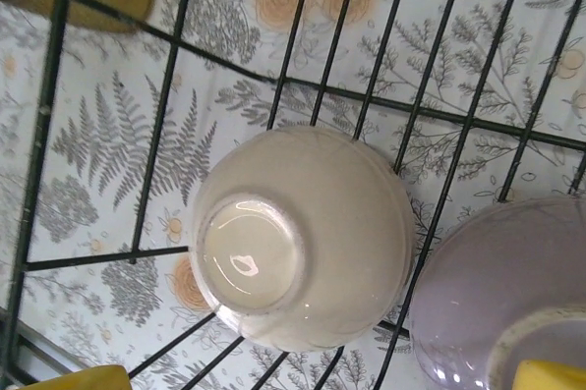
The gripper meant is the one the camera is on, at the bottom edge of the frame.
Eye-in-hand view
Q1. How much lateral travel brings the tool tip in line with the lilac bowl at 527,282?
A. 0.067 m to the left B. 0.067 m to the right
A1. B

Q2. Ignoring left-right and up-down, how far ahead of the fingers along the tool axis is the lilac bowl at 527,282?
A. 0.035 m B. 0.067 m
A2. A

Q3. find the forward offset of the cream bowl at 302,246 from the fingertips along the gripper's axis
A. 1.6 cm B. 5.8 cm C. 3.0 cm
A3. B

